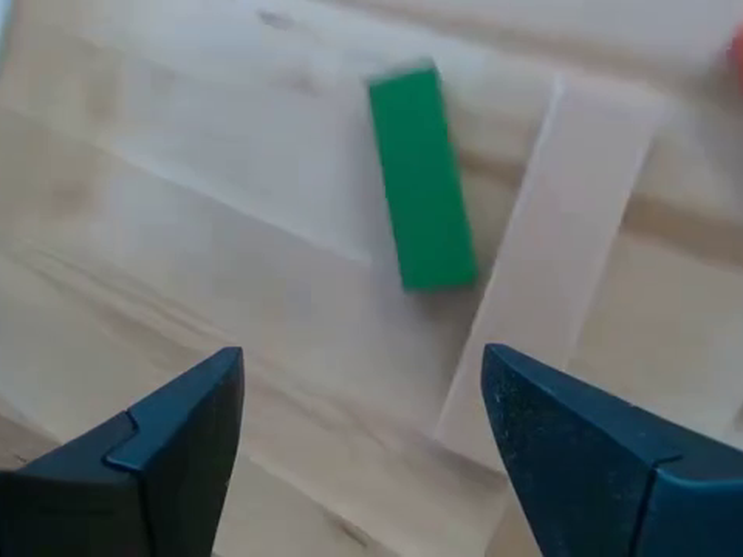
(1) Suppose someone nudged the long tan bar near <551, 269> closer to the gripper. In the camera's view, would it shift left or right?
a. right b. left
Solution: b.
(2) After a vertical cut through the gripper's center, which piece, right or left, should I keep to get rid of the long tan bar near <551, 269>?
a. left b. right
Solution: a.
